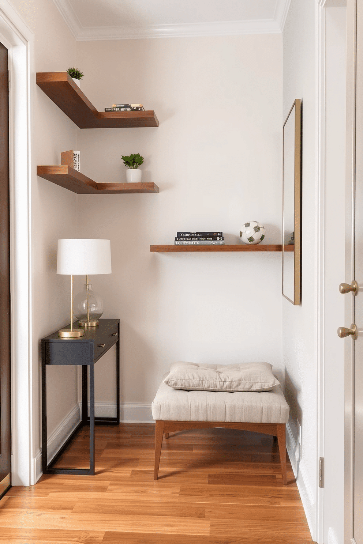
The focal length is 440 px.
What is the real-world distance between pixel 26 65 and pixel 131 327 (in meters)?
1.81

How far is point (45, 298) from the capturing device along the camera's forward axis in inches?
103

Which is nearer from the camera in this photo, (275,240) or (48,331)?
(48,331)

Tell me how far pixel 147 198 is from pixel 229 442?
5.83 feet

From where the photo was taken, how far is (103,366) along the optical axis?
3295mm

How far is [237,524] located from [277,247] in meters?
1.65

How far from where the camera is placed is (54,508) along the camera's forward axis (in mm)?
2160

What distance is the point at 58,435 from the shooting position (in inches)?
110

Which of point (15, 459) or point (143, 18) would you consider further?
point (143, 18)

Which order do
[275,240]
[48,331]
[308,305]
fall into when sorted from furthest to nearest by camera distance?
[275,240] → [48,331] → [308,305]

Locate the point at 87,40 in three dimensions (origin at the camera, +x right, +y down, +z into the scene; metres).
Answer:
(-0.68, -1.68, 3.19)

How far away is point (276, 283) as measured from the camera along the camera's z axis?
3.13 m

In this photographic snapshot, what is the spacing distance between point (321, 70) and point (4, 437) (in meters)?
2.30

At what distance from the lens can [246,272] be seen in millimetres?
3152

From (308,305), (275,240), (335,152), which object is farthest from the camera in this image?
(275,240)

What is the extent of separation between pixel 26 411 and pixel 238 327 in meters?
1.52

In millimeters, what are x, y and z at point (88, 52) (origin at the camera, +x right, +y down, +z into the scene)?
(-673, -1595, 3207)

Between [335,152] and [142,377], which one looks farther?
[142,377]

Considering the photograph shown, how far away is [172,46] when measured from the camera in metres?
3.15

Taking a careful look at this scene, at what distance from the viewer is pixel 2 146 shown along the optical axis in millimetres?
2217

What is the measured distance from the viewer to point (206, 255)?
3.18 metres

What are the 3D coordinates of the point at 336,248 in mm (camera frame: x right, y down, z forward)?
(648, -99, 1848)

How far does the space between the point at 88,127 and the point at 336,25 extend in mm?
1905
